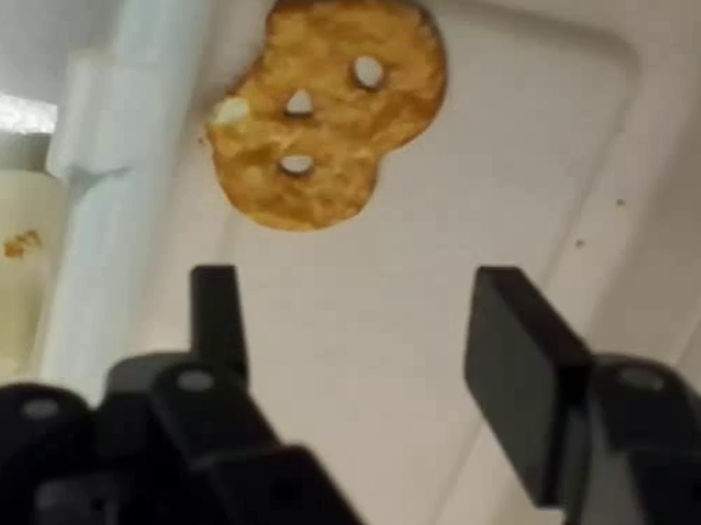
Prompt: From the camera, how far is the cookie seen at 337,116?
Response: approx. 23.5 cm

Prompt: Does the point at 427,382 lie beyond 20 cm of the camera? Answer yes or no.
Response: yes

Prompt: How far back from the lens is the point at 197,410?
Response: approx. 12.0 cm

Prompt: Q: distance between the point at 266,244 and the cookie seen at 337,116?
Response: approx. 3.8 cm

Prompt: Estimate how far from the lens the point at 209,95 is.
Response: approx. 23.4 cm

